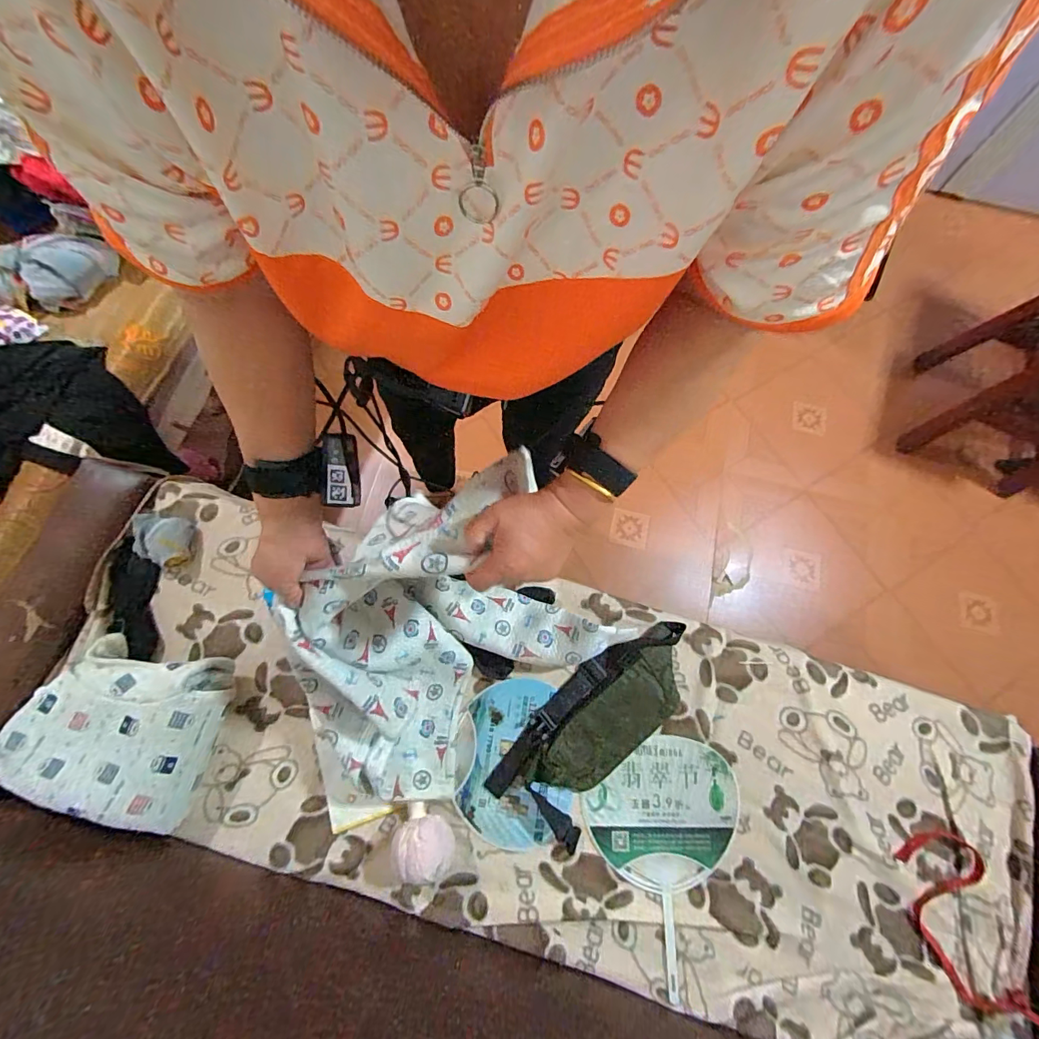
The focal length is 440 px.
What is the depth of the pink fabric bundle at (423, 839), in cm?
61.2
